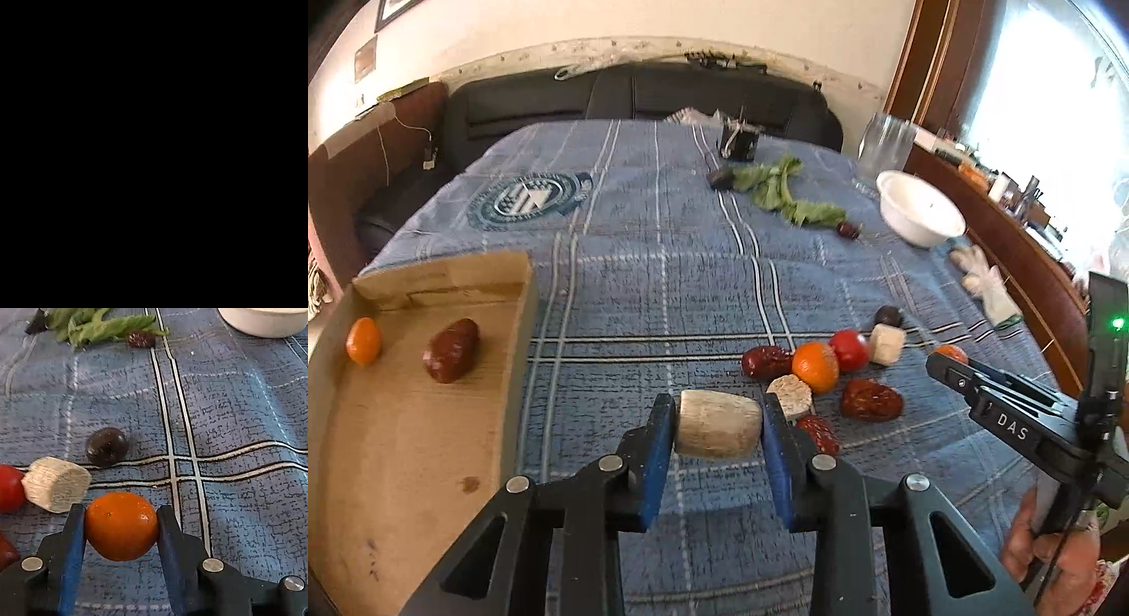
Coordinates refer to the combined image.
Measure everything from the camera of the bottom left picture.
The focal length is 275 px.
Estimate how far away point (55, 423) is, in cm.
20.2
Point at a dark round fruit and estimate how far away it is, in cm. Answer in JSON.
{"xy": [106, 446], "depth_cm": 16.4}
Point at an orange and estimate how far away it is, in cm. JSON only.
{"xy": [122, 527], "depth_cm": 9.9}
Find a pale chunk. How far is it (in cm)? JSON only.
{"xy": [58, 484], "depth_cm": 14.1}
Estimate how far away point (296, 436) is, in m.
0.16
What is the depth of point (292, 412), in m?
0.18
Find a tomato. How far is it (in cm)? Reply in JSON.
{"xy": [1, 489], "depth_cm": 15.0}
